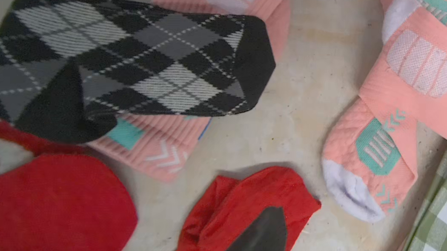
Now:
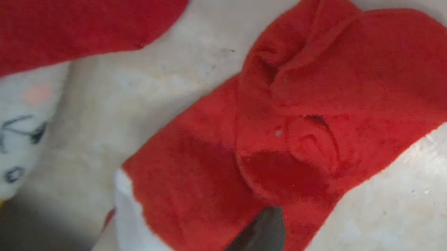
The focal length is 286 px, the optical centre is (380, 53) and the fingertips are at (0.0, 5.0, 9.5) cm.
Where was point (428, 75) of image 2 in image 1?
[286, 197]
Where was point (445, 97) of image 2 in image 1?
[300, 203]
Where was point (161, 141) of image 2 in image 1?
out of view
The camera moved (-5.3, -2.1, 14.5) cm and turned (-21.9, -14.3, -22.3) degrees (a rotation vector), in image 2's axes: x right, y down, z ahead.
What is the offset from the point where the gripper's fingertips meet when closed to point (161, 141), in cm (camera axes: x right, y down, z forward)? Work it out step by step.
In image 1: out of view, so can't triangulate
Estimated depth ≈ 12.2 cm
Right of the camera ≈ -9.4 cm
Down from the camera ≈ 3.5 cm
Offset = (right, down, depth) - fingertips = (-9.4, 3.5, 12.2) - (0.0, 5.0, 9.5) = (-9.4, -1.5, 2.7) cm
Between the fingers? no
